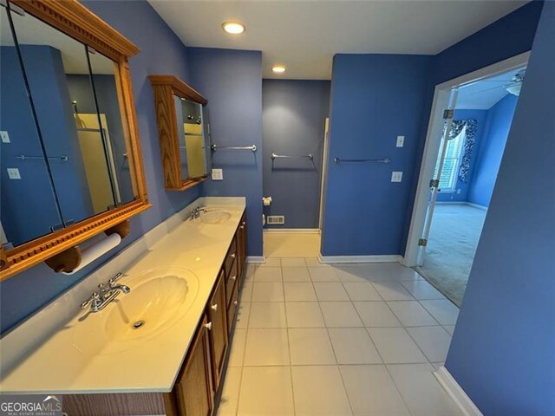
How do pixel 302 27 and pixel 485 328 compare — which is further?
pixel 302 27

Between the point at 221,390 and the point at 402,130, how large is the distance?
2.96 meters

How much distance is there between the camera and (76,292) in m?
0.92

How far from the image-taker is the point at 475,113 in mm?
5566

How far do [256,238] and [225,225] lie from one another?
96 centimetres

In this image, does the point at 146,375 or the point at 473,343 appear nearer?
the point at 146,375

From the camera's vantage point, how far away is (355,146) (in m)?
2.56

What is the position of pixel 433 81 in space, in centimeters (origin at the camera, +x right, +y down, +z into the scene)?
(167, -135, 236)

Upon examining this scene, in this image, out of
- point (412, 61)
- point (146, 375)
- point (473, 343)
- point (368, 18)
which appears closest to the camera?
point (146, 375)

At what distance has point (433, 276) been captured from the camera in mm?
2627

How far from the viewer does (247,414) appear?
4.11ft

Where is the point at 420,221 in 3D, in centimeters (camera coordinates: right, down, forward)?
(171, 16, 263)

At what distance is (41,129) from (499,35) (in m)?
2.86

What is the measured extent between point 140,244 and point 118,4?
133 cm

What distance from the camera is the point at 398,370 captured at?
1.53 metres

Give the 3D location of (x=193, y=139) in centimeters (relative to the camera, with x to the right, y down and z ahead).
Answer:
(-76, -63, 201)

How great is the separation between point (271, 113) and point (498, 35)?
2476mm

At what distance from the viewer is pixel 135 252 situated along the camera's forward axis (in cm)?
133

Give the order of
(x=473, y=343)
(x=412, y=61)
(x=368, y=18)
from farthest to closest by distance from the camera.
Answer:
1. (x=412, y=61)
2. (x=368, y=18)
3. (x=473, y=343)

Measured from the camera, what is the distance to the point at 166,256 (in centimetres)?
137

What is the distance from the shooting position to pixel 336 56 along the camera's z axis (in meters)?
2.34

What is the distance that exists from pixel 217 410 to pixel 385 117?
9.73 ft

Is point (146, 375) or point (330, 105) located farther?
point (330, 105)
